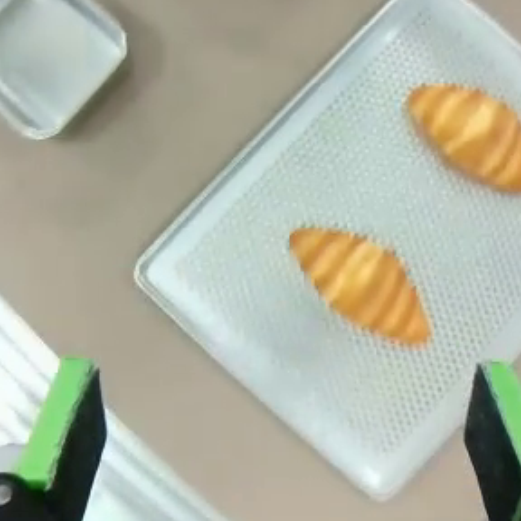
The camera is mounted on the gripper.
**Question:** Compare the true physical dimensions of the perforated tray seen at (492,259) and the croissant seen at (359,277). Which is smaller?
A. the perforated tray
B. the croissant
**Answer:** B

**Question:** Given the perforated tray seen at (492,259), is the croissant left or right of it in the image?
A. right
B. left
**Answer:** B

